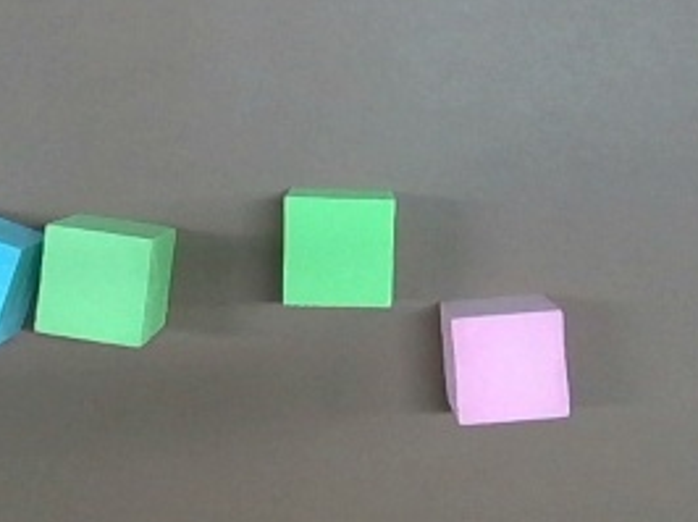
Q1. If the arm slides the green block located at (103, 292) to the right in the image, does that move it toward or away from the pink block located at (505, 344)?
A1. Toward.

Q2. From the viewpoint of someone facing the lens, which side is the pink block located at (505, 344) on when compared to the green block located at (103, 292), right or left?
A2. Left.

